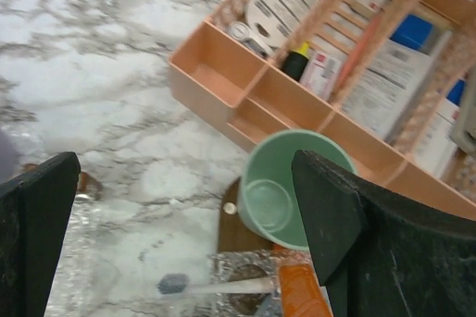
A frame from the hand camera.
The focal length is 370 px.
[request] Which side of the frame, right or left, holds the stapler?
a: left
b: right
[reply] b
[request] To pass between the mint green cup and the stapler without going around either, which side of the stapler should the fingers skim past, right or left?
a: left
b: right
[reply] a
[request] If you slide a sheet of paper up over the printed photo from its bottom edge, which of the stapler or the mint green cup gets hidden first?
a: the mint green cup
b: the stapler
[reply] a
